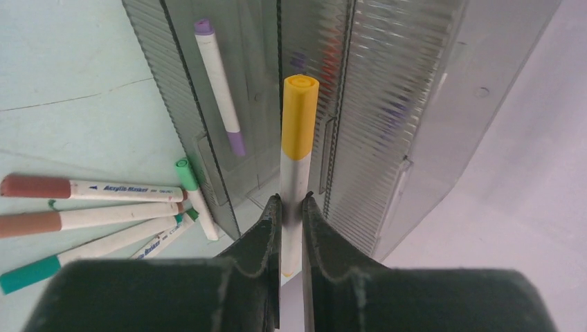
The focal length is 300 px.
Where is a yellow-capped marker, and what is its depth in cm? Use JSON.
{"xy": [300, 86], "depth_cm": 10.0}
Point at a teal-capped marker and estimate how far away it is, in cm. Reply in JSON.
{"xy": [188, 180], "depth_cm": 25.7}
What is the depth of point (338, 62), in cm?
16.2
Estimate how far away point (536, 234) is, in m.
0.401
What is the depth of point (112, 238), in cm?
23.3
